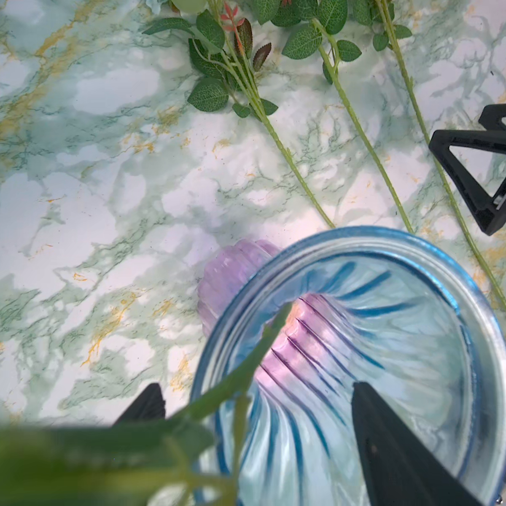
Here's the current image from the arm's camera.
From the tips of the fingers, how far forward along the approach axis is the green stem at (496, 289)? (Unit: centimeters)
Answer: 22.9 cm
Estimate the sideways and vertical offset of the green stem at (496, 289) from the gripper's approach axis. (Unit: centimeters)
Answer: 30.8 cm right, then 12.8 cm down
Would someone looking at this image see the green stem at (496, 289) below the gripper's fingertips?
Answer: no
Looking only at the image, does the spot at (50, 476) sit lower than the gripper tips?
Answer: yes
